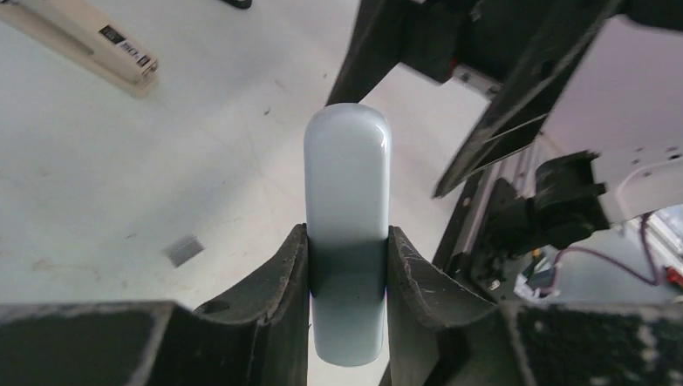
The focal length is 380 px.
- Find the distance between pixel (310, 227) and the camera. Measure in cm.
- Pixel (310, 227) sits about 13 cm away.
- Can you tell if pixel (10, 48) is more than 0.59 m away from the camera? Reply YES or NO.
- NO.
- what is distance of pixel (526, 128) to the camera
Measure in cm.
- Pixel (526, 128) sits about 22 cm away.
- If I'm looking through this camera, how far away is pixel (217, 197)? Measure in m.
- Its depth is about 0.34 m.
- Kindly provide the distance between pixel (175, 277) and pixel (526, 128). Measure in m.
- Looks like 0.27 m.
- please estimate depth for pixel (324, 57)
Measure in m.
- Pixel (324, 57) sits about 0.50 m away.
